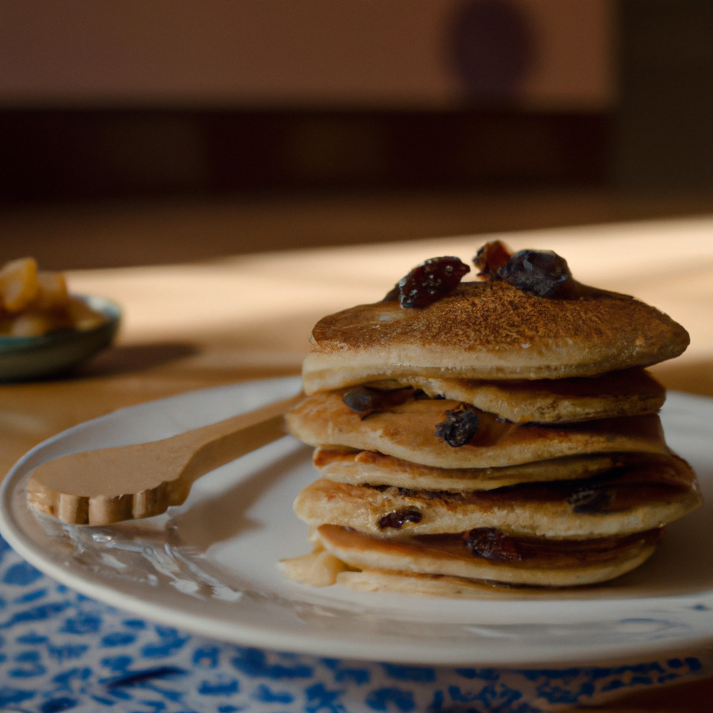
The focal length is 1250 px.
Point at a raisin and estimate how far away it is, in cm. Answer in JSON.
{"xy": [430, 281], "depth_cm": 29.5}
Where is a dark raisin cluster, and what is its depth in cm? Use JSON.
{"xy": [526, 270], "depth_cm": 29.4}
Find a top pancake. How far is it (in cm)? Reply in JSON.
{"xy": [491, 338], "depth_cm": 27.1}
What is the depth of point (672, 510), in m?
0.277
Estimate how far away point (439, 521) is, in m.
0.277
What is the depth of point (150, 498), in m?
0.291
